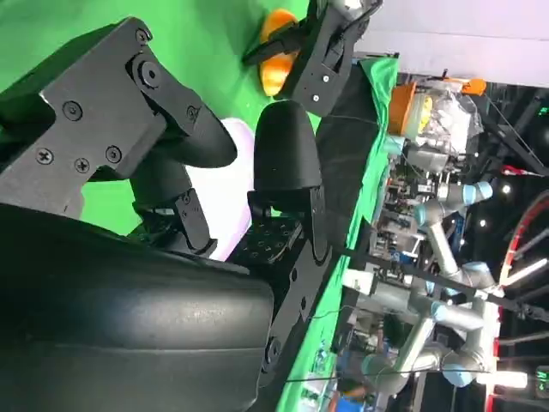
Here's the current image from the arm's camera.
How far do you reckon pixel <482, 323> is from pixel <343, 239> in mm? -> 614
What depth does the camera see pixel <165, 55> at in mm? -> 276
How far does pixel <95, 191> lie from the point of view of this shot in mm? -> 242
